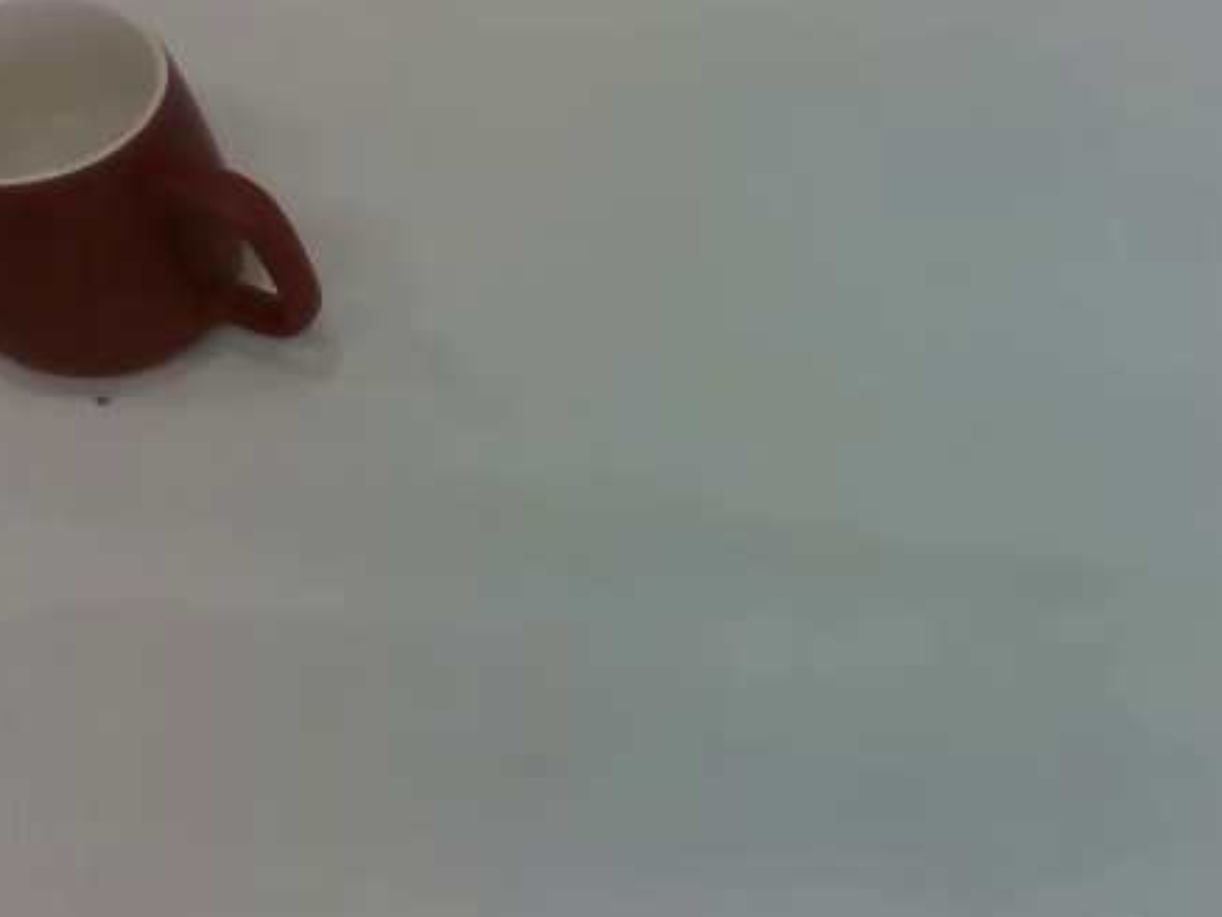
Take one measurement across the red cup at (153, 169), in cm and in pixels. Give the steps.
Real size ≈ 10.5 cm
Edge pixels: (153, 34), (153, 367)
Size in pixels = 367 - 34 = 333 px
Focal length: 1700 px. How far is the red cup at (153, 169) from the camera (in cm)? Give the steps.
Depth = focal length * real size / size in pixels = 1700 * 10.5 / 333 = 53.6 cm
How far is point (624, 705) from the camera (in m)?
0.512
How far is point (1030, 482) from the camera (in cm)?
56.4
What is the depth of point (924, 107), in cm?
64.3
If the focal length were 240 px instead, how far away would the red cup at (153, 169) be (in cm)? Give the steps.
Depth = focal length * real size / size in pixels = 240 * 10.5 / 333 = 7.6 cm
